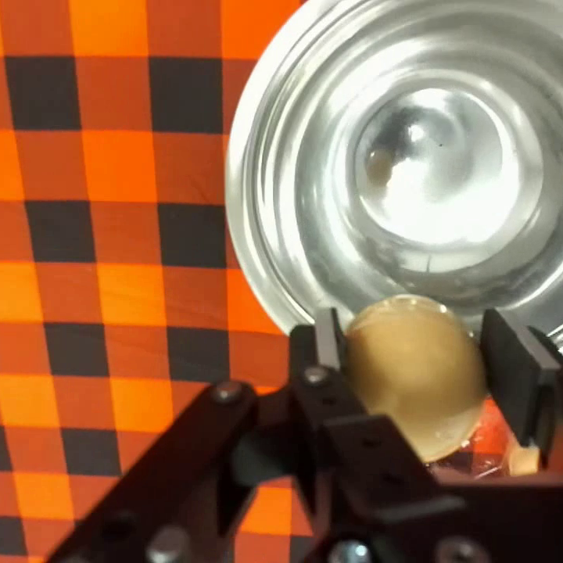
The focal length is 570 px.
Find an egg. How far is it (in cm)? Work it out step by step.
Location: (417, 376)
Edge pixels: (359, 314), (480, 426)
Size in the image = √((480 − 359)² + (426 − 314)²) = 165 px
Actual size ≈ 4.5 cm
Depth = focal length × actual size ÷ size in the image = 570 × 4.5 ÷ 165 = 15.5 cm
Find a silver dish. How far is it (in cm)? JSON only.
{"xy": [445, 203], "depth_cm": 32.0}
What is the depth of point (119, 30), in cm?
31.0
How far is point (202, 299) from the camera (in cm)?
35.9
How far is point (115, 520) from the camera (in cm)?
8.6
